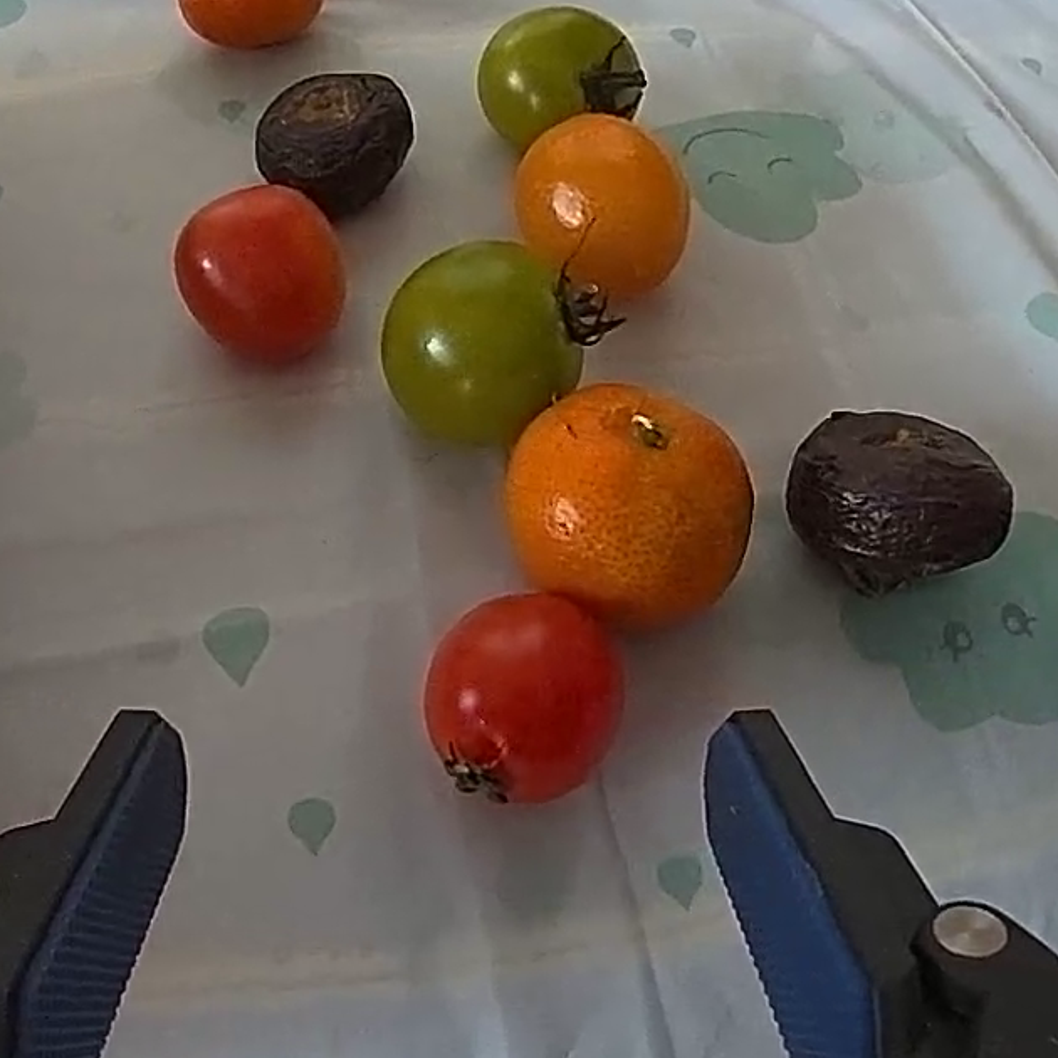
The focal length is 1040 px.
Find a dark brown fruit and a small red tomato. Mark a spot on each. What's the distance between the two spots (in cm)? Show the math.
Dark brown fruit: at (890, 499), depth ~ 15.9 cm
Small red tomato: at (526, 674), depth ~ 14.3 cm
Gap across the image ~ 6.6 cm
Depth gap = 15.9 - 14.3 = 1.6 cm
Total distance = sqrt(gap across the image**2 + depth gap**2) = sqrt(6.6**2 + 1.6**2) = 6.8 cm
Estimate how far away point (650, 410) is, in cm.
16.1
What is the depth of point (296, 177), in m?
0.210
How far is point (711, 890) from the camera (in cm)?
15.1
